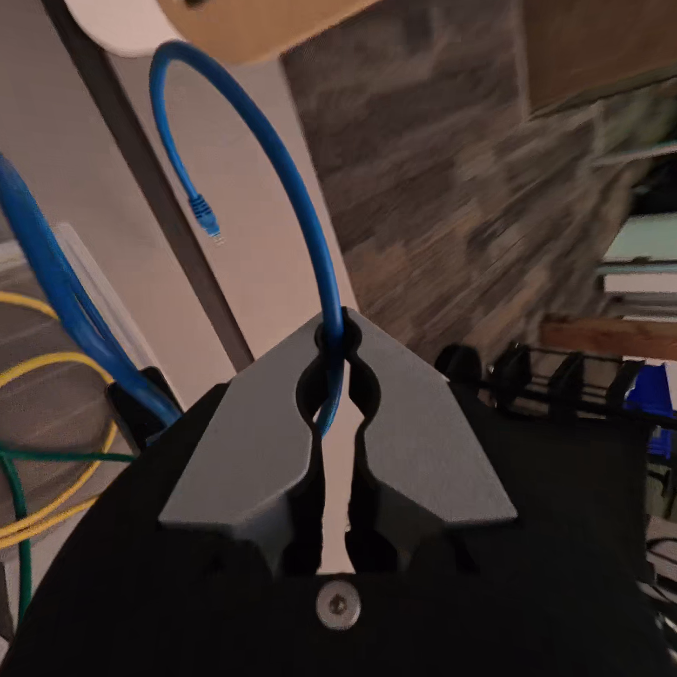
1. Does the gap between the lens and the spot at pixel x=587, y=83 exceed 1m? (Y/N)
Y
2. Depth reading at the spot at pixel x=575, y=223?
2.95m
3. How far into the scene is the spot at pixel x=374, y=16, counting from the camera?
1.36m
4. At what distance from the camera does the spot at pixel x=604, y=200 appear?
3.35m
5. How far does the camera sit from the spot at pixel x=39, y=549?
0.29m
6. Estimate the distance between the camera and the spot at pixel x=479, y=310.
2.10m
